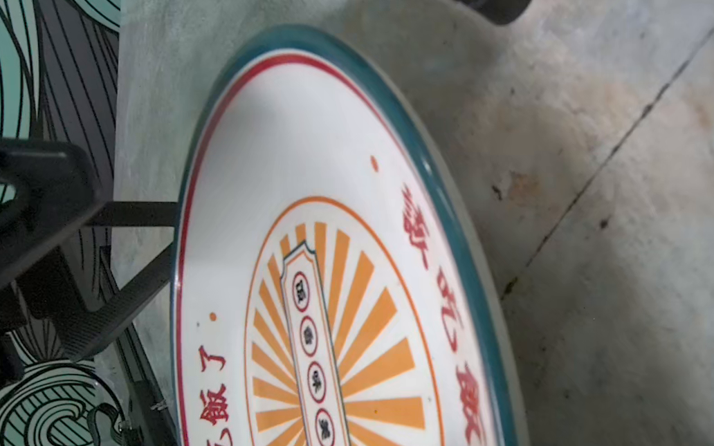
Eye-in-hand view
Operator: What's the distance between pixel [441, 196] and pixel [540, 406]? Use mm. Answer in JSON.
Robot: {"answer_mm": 48}
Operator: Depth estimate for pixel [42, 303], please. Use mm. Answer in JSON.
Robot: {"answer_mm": 227}
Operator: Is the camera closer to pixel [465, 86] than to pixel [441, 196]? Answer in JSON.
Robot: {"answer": false}
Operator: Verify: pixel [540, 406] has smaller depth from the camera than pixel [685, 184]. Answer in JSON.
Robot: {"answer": false}
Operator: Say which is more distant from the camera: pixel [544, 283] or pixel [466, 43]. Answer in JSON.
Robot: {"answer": "pixel [466, 43]"}
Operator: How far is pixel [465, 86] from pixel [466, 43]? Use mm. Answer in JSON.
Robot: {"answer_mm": 9}
